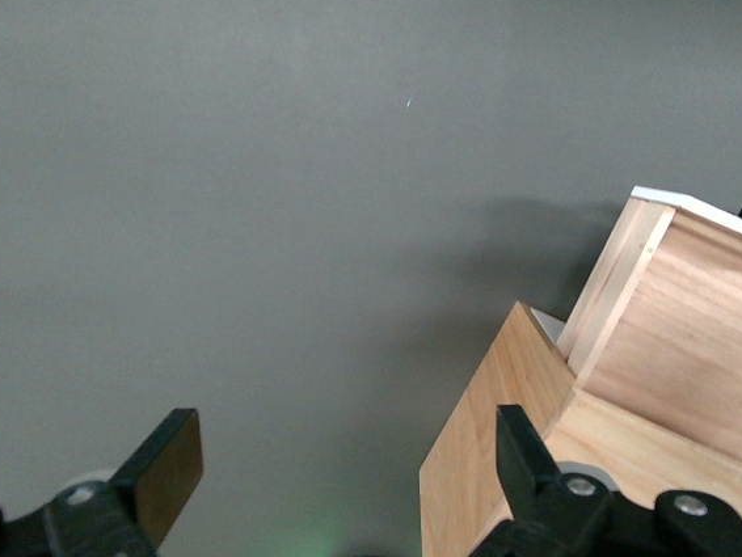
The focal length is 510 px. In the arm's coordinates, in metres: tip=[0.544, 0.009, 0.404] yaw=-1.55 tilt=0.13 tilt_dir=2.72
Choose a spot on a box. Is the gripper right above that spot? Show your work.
Box: at (692, 451)
Going straight down, the gripper lands at: (395, 225)
Offset right in the image ~ 0.233 m
Offset up in the image ~ -0.141 m
Image right, in the arm's axes = (cos(yaw), sin(yaw)) = (cos(-1.55), sin(-1.55)) = (0.021, -1.000)
Image up, in the arm's axes = (-sin(yaw), cos(yaw)) = (1.000, 0.021)
Move = offset right * image right + offset up * image up = 0.233 * (0.021, -1.000) + (-0.141) * (1.000, 0.021) = (-0.136, -0.236) m
New position = tip + move = (0.544, 0.009) + (-0.136, -0.236) = (0.408, -0.227) m
Length of the move = sqrt((-0.136)**2 + (-0.236)**2) = 0.272 m
Lined up (within 0.02 m)? 0.272 >= 0.02, so no
